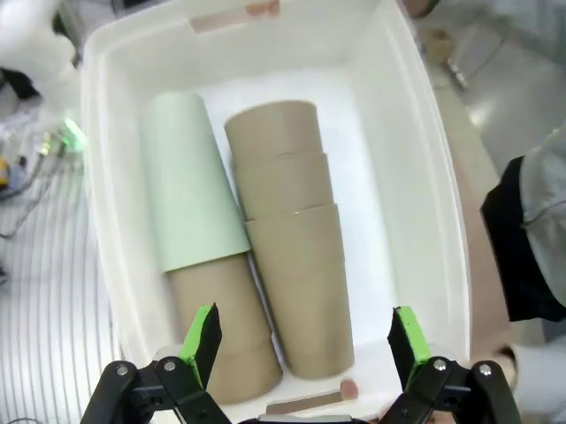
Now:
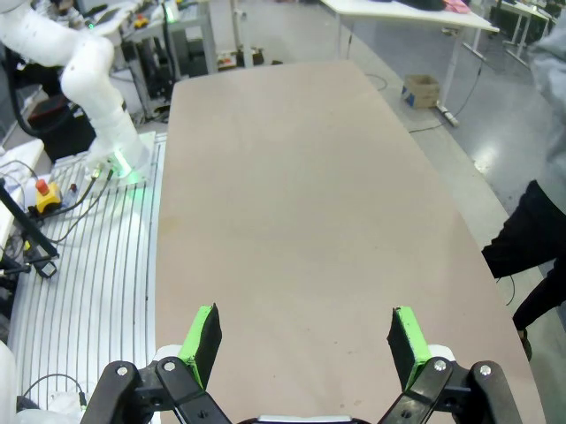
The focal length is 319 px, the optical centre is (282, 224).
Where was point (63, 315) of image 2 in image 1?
[20, 334]
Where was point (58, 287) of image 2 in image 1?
[12, 298]
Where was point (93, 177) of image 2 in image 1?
[41, 154]
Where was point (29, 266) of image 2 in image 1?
out of view
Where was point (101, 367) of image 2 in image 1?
[69, 401]
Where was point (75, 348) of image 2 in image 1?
[39, 375]
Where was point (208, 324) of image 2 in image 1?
on the gripper
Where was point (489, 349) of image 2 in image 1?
out of view
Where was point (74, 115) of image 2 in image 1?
hidden
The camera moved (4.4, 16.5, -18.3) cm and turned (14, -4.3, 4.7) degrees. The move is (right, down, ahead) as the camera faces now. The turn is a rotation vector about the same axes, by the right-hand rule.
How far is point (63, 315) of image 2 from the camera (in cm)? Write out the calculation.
Match in image 1: (20, 334)
Lens distortion: too large to triangulate
Estimated depth ≈ 62.6 cm
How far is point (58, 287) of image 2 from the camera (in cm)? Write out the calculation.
Match in image 1: (12, 298)
Lens distortion: too large to triangulate
Estimated depth ≈ 67.1 cm
